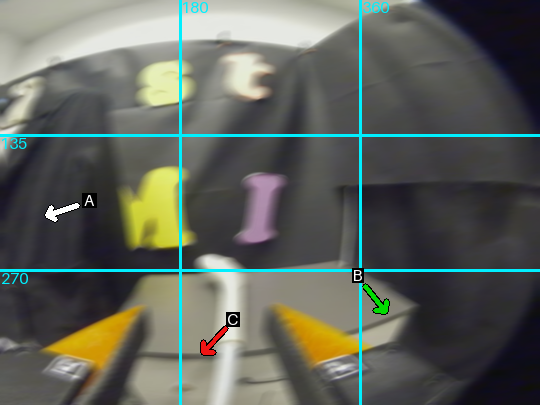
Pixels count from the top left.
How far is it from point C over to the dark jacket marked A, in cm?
35.2
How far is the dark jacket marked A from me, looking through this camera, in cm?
24.1
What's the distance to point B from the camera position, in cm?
35.0
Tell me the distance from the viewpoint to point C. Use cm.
24.5
